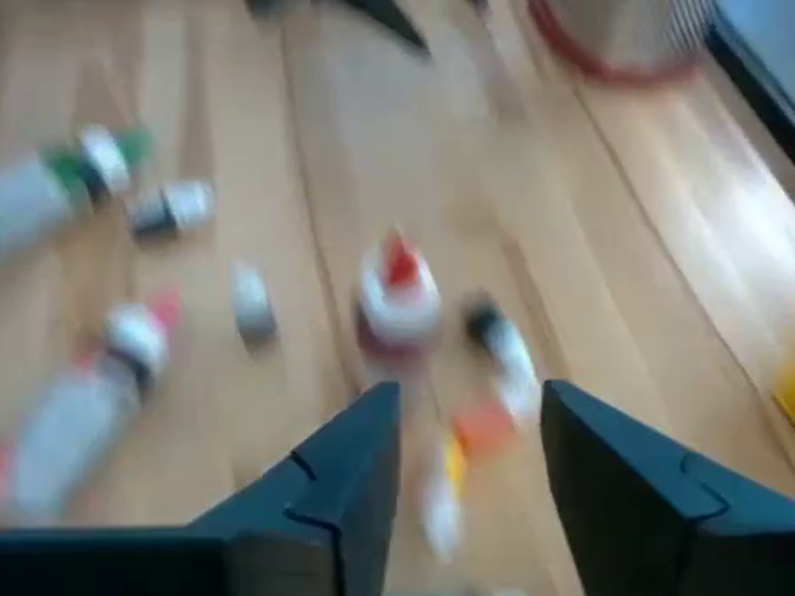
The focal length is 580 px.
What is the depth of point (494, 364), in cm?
30.2
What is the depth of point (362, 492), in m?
0.067
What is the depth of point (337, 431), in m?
0.082
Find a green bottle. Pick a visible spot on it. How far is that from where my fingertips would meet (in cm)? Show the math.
Where the fingertips would meet: at (483, 409), depth ≈ 10.9 cm
Green bottle: at (46, 191), depth ≈ 30.2 cm
Ahead = object depth − fingertip depth = 30.2 − 10.9 = 19.3 cm
Right of the fingertips ≈ -21.3 cm
Down from the fingertips ≈ -8.2 cm
Total distance = √(ahead² + right² + down²) = √(19.3² + (-21.3)² + (-8.2)²) = 29.9 cm
